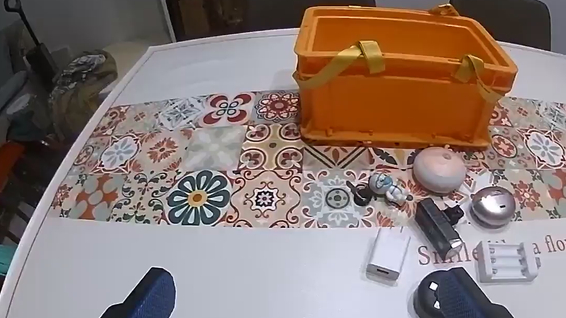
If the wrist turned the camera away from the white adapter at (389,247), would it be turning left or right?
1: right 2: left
2
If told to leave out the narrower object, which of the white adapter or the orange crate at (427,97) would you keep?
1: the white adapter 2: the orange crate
2
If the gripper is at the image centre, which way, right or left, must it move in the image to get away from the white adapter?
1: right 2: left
2
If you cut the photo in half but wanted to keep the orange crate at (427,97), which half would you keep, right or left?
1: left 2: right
2
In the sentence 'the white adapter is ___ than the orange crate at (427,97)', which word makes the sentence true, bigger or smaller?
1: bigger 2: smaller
2
